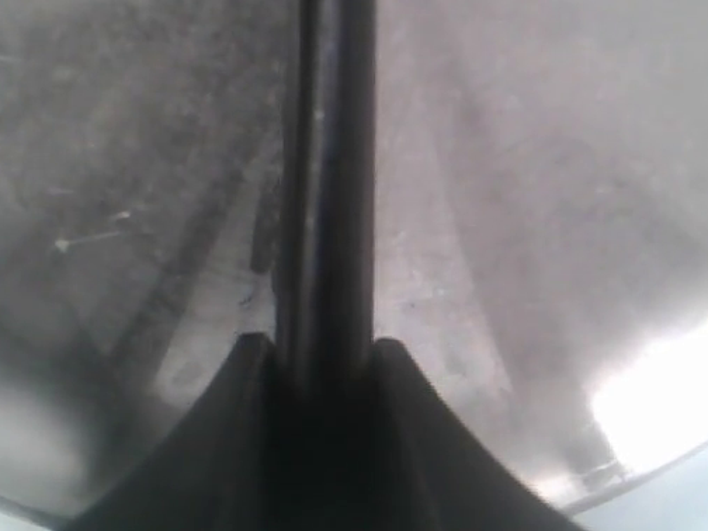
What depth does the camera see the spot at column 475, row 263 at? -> Around 14.3 cm.
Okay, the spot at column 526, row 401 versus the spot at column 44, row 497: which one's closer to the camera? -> The spot at column 44, row 497.
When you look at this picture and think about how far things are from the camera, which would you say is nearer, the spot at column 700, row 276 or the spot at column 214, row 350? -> The spot at column 214, row 350.
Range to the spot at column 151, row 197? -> Around 12.5 cm.
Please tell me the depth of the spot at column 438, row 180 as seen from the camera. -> Around 13.7 cm.
